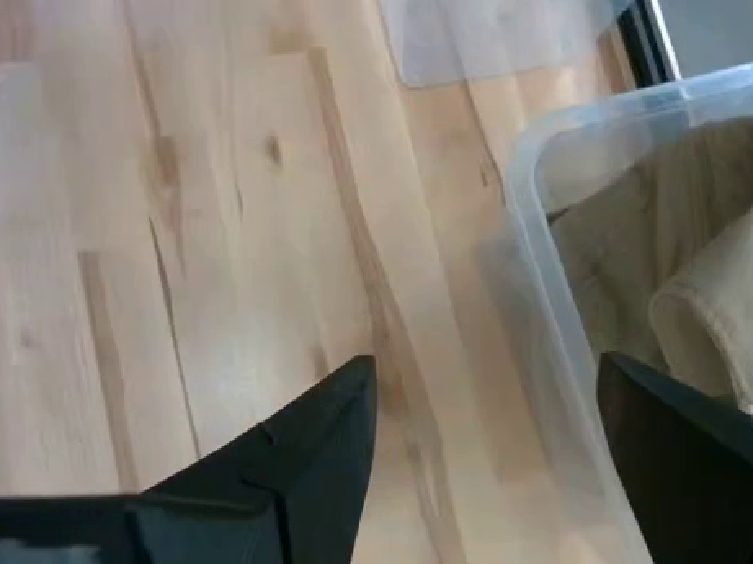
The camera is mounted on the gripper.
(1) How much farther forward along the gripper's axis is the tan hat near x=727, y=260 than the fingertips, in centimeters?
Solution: 6.3 centimeters.
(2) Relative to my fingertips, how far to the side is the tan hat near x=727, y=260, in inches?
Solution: 3.0 inches right.
